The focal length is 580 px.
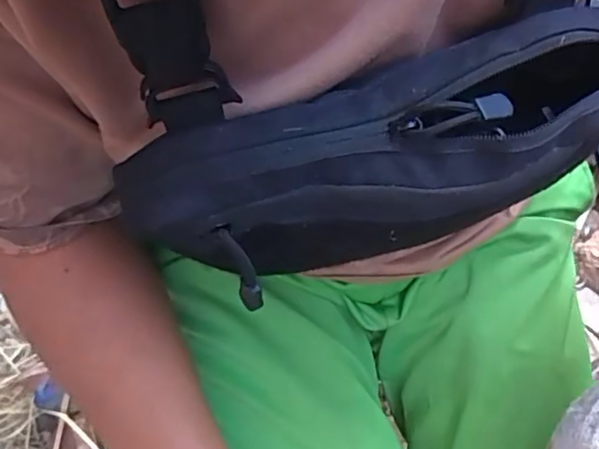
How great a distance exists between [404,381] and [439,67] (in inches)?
13.48

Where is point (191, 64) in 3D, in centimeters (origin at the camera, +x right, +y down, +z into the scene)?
(-4.2, -6.3, 22.7)

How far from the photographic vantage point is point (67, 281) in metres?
0.346

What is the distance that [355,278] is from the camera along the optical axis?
438 mm

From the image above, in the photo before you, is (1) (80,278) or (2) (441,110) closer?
(2) (441,110)

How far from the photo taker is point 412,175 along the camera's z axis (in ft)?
0.782

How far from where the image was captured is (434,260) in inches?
16.63

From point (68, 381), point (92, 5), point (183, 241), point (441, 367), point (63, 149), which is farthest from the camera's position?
point (441, 367)

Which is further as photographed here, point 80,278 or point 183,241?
point 80,278

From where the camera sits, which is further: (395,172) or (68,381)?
(68,381)

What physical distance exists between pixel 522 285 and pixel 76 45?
0.355 m

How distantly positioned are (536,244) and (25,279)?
358 millimetres

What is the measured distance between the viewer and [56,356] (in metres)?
0.346

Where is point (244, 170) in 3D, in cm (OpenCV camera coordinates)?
(-2.2, -2.2, 23.7)

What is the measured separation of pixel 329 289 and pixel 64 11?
29.1 centimetres

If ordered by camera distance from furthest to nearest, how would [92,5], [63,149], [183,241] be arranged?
1. [63,149]
2. [183,241]
3. [92,5]

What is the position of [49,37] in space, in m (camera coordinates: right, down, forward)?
(-0.094, -0.071, 0.221)

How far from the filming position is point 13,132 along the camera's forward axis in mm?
284

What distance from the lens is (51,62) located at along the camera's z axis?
0.750ft

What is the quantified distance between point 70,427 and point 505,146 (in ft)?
2.275

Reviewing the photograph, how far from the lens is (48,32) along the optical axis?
0.220 meters

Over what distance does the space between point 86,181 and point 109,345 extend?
9.6 centimetres

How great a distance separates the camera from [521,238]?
1.478ft
